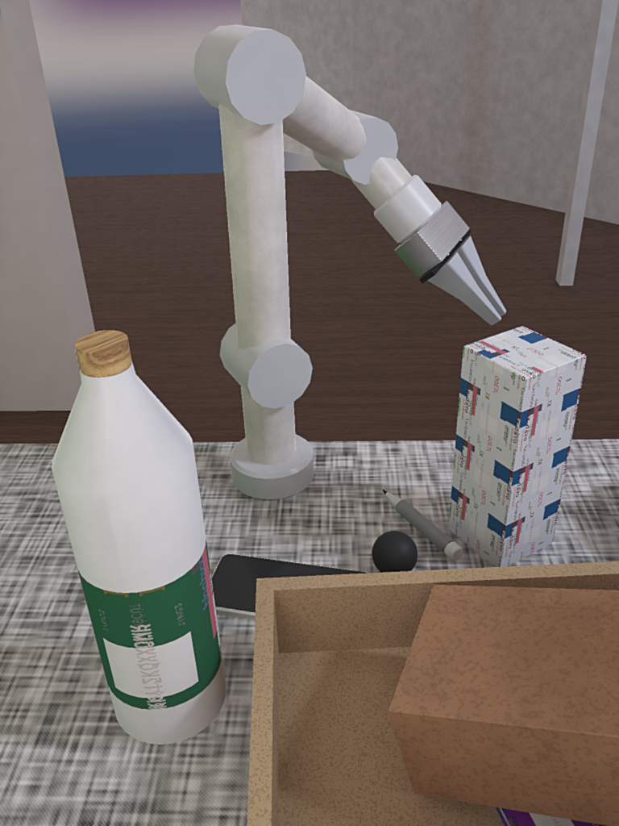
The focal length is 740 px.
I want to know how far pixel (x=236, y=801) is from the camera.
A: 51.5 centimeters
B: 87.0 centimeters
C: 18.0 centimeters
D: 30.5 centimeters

A

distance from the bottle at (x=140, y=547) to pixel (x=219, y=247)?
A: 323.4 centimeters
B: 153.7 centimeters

A

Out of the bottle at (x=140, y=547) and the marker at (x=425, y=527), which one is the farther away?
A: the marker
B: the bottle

A

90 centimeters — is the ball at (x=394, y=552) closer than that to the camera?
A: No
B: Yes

B

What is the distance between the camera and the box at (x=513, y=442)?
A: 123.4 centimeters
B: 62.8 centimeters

B

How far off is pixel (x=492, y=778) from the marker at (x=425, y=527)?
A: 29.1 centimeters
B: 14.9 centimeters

A

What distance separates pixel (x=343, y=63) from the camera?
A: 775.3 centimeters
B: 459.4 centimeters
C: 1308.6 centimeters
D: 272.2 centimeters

B

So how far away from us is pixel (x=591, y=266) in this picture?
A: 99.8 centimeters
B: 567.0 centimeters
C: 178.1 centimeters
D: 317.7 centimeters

D

